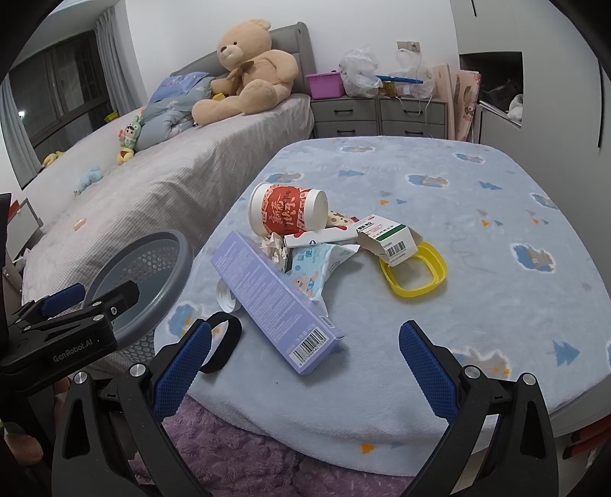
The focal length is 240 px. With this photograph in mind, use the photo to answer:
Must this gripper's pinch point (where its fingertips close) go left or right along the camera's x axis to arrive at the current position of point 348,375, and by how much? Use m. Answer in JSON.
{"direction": "right", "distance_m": 0.036}

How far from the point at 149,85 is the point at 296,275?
100.47 inches

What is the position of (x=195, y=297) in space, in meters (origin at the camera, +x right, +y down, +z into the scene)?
(-0.143, 0.053, 0.279)

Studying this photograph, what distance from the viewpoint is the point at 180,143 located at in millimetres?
860

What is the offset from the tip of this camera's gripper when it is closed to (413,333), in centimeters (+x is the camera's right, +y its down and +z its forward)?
(4.8, -0.2, -3.5)

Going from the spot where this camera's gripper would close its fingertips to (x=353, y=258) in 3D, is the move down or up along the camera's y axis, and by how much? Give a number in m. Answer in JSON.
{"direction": "up", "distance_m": 0.034}

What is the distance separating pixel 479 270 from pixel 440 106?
1470mm

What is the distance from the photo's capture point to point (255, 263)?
21.2 cm

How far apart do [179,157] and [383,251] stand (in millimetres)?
717

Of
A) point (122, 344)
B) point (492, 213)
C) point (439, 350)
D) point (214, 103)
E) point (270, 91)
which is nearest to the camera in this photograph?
point (439, 350)

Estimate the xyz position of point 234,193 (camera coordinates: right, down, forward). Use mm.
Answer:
(-263, -230, 814)

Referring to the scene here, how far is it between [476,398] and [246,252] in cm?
20.9

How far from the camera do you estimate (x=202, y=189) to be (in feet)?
2.180

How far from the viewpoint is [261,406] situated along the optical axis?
0.569 feet

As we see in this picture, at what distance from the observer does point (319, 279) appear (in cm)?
22.3

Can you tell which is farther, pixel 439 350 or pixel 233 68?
pixel 233 68

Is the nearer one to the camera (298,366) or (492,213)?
(298,366)

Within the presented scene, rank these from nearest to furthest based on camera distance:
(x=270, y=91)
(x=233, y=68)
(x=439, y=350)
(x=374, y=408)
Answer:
(x=439, y=350) → (x=374, y=408) → (x=270, y=91) → (x=233, y=68)

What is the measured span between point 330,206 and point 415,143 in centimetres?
38.7

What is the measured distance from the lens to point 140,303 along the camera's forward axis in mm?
435

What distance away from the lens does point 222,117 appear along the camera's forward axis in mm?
1148

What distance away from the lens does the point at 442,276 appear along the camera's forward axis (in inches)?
8.60

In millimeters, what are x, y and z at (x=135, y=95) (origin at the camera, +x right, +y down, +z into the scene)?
(-1703, -1607, 1444)

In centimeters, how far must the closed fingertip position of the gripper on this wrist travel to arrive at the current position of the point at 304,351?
5.8

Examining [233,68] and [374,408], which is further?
[233,68]

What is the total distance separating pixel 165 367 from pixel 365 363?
0.169m

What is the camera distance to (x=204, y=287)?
0.290 meters
